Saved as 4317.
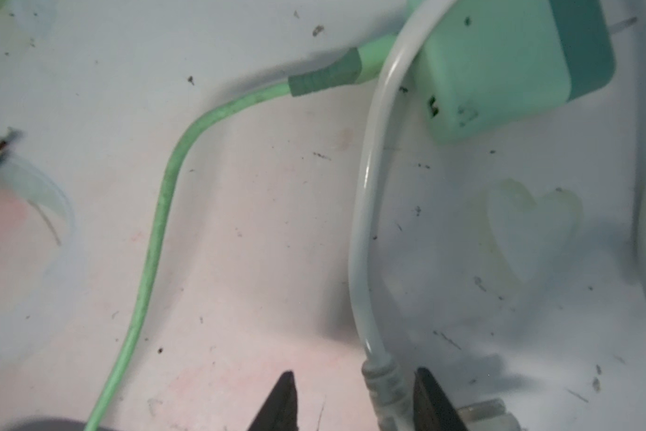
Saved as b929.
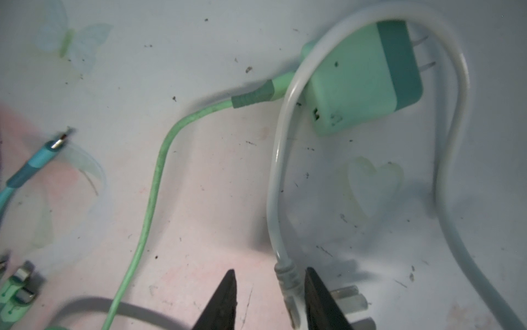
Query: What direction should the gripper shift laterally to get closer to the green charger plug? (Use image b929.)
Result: right
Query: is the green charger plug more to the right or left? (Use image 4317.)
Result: right
